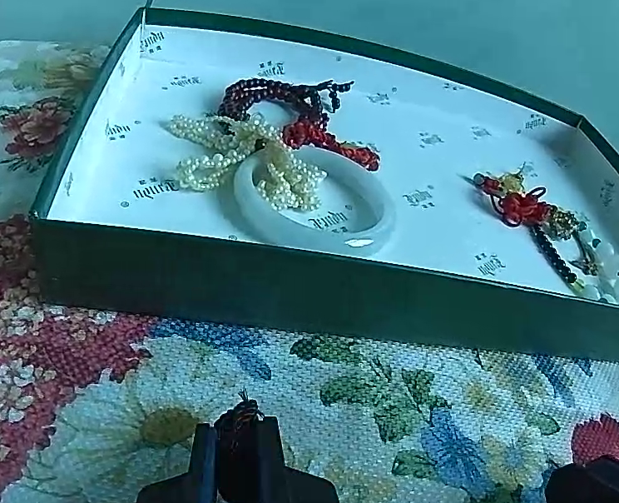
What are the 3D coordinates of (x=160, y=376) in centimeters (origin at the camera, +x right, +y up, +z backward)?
(-4.3, -3.6, -14.1)

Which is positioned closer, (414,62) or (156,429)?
(156,429)

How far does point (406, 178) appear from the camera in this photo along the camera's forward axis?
26.0 centimetres

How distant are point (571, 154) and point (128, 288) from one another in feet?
1.158

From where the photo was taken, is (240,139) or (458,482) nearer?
(458,482)

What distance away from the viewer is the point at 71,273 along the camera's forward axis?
5.41 inches

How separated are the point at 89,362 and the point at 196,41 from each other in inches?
8.89

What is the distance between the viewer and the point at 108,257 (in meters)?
0.135

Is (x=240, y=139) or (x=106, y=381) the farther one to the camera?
(x=240, y=139)

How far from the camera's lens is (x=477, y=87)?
0.336 metres

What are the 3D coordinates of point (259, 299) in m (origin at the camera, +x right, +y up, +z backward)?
(-0.015, -0.014, -0.153)

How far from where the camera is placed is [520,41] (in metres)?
0.371

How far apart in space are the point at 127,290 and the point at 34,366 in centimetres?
3.6

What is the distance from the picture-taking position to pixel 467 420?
0.160m

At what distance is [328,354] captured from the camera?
164mm

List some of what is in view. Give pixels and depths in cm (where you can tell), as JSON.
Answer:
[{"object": "pearl strand", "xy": [223, 155]}, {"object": "green box", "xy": [314, 288], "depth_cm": 15.2}, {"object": "white bangle", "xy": [364, 234]}, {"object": "red knot charm", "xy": [522, 205], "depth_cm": 25.7}]

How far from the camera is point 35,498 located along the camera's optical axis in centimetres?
10.3

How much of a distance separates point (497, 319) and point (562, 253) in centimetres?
11.6
